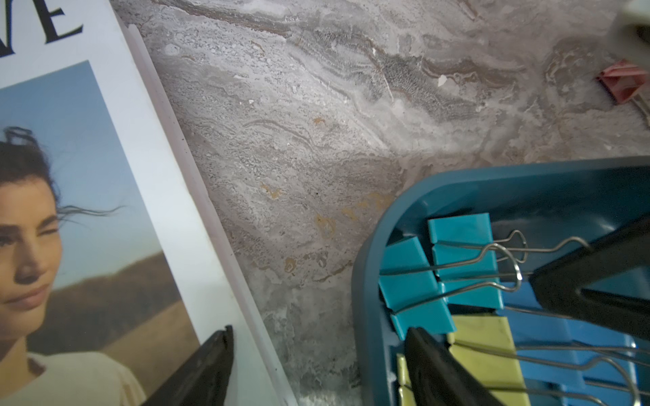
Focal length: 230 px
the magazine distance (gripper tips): 0.083 m
